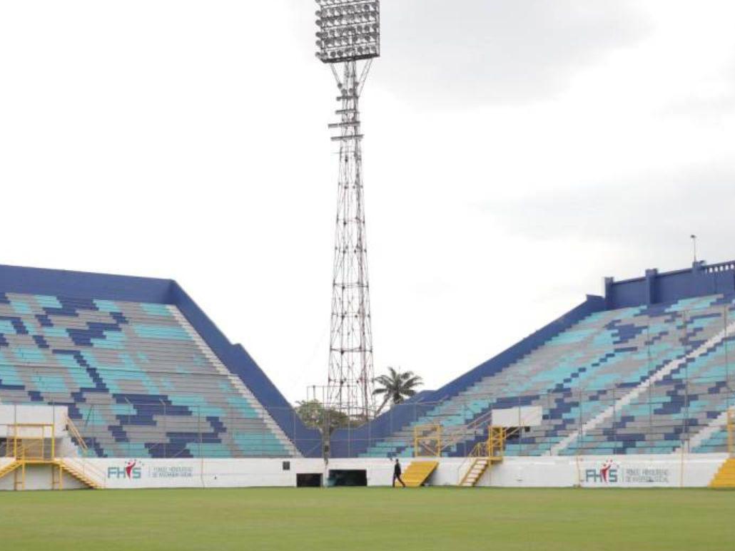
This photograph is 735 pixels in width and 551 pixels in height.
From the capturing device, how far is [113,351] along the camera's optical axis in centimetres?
5616

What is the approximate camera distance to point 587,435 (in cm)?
4559

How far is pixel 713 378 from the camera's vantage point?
46184mm

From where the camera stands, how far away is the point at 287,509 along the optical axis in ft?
83.1

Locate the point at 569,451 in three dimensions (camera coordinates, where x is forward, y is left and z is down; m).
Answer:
(45.61, -7.76, 6.76)

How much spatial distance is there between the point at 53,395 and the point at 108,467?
6.10 m

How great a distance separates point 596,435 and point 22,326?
2702cm

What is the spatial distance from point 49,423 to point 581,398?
68.2 ft

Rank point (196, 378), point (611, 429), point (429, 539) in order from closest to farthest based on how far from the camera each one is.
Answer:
point (429, 539)
point (611, 429)
point (196, 378)

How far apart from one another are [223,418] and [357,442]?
6137 millimetres

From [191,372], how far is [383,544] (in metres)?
42.9

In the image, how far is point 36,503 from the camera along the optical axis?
28967mm

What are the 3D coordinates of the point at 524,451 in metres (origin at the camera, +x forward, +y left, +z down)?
(46.86, -6.18, 6.95)

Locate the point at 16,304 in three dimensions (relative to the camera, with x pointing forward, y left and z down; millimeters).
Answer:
(57060, 16993, 1380)

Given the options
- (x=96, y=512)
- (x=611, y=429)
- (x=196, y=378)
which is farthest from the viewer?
(x=196, y=378)

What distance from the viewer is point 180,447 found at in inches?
1971

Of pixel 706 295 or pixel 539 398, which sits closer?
pixel 539 398

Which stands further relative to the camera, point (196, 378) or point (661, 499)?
point (196, 378)

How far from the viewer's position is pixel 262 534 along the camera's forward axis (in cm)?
1712

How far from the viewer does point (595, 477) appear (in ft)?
138

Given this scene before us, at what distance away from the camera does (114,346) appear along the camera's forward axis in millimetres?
56819

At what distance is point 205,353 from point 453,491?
24.0 m

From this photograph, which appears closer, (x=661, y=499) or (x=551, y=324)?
(x=661, y=499)
